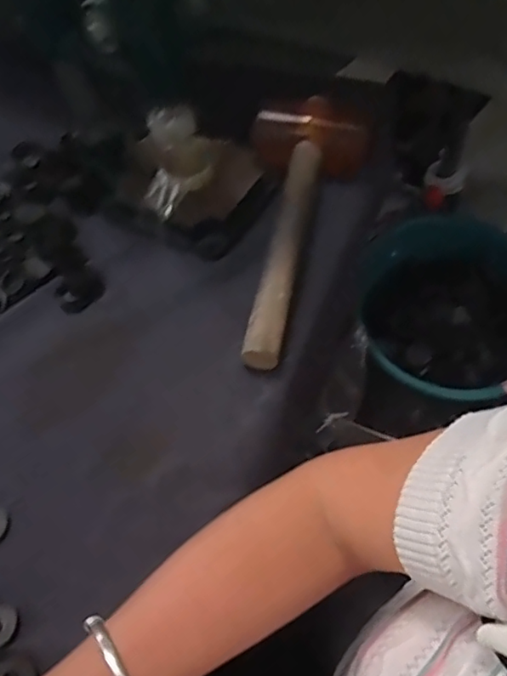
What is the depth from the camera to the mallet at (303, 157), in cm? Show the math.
Opposite edges: (353, 108), (243, 364)
Physical size across the view ≈ 25.2 cm
Size in pixels = √((353 - 243)² + (364 - 108)²) = 279 px
Focal length ≈ 580 px
Depth = focal length × physical size / size in pixels = 580 × 25.2 / 279 = 52.4 cm
